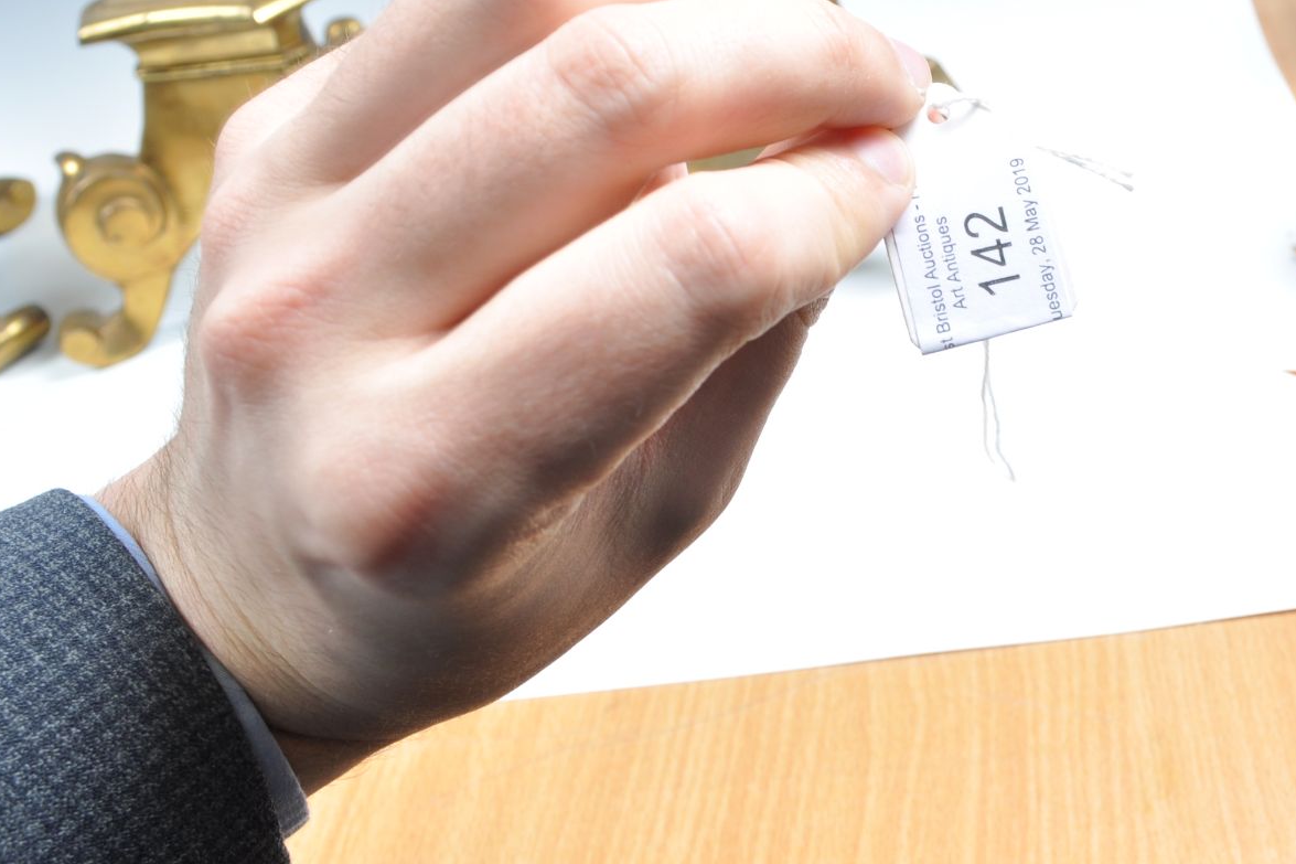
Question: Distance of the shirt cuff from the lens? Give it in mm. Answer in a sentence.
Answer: In this image, the depth of the shirt cuff is roughly 434 millimeters.

